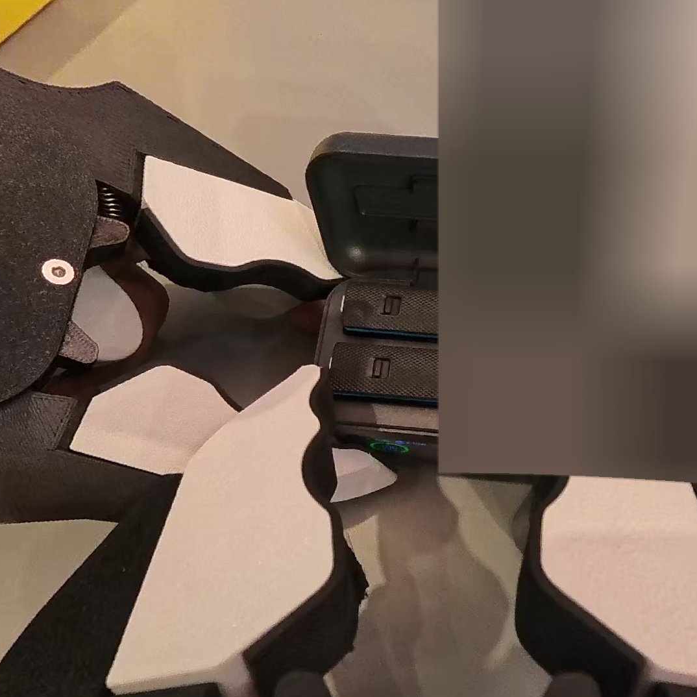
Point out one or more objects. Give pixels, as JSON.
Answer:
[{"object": "green light ring", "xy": [388, 445]}]

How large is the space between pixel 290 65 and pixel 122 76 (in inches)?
3.13

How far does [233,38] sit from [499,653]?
0.975ft

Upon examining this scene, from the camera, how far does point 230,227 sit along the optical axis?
15.7 centimetres

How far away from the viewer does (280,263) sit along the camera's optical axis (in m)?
0.162

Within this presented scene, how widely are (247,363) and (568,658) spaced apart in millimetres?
169

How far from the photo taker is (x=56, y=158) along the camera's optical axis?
0.453 ft

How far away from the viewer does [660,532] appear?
70 mm

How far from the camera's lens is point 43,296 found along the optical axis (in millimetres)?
130

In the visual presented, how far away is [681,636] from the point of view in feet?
0.181

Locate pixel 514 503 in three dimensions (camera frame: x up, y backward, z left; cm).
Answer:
(-5.6, -17.2, -5.9)

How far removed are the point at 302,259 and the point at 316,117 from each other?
121 mm

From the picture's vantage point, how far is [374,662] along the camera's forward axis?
0.161m

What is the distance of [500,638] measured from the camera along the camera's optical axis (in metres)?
0.156

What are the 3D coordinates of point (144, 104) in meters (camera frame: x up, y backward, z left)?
(0.061, -0.154, 0.050)

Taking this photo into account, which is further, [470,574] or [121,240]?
[470,574]
